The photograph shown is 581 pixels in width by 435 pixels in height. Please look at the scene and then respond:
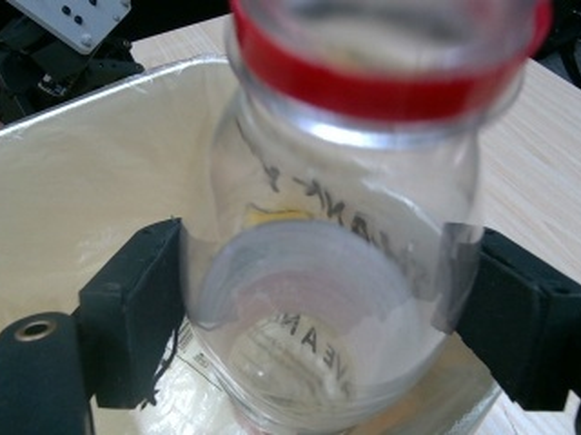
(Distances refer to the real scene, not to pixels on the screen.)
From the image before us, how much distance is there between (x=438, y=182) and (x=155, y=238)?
283mm

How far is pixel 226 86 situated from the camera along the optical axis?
0.562ft

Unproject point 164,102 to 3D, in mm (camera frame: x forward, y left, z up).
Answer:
(165, 53, 49)

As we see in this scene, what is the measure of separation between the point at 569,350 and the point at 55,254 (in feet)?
0.608

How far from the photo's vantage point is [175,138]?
0.180 meters

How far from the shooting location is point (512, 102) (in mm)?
383

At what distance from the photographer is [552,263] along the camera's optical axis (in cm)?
28.4

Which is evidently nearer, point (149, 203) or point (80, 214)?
point (80, 214)

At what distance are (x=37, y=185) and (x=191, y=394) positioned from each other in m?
0.136

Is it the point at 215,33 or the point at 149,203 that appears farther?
the point at 215,33

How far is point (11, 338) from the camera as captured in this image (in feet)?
0.193

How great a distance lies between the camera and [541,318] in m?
0.069

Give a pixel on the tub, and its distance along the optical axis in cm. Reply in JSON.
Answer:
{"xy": [2, 218], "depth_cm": 14.8}

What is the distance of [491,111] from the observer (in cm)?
38.1

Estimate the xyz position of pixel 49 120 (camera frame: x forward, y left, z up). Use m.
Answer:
(0.141, 0.088, 0.036)

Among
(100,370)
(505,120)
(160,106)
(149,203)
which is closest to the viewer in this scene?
(100,370)

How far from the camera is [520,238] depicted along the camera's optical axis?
29.5cm

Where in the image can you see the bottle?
(347, 209)
